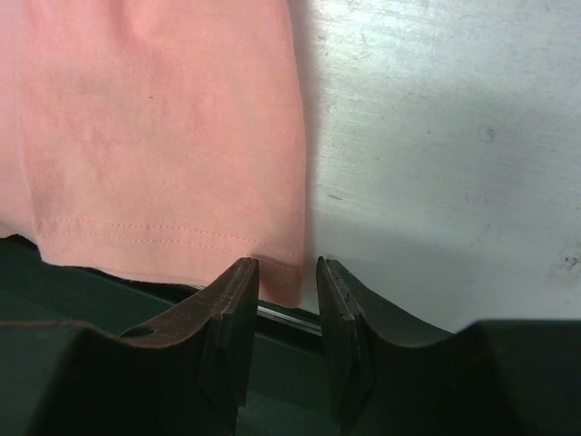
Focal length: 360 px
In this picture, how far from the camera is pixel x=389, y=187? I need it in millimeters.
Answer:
about 132 mm
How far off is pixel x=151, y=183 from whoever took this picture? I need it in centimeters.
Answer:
about 15.1 cm
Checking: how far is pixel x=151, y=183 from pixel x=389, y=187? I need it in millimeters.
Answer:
about 98 mm
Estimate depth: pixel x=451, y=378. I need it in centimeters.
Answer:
about 3.8 cm
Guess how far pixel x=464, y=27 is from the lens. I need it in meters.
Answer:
about 0.109 m
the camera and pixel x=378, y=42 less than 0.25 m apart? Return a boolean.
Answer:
true
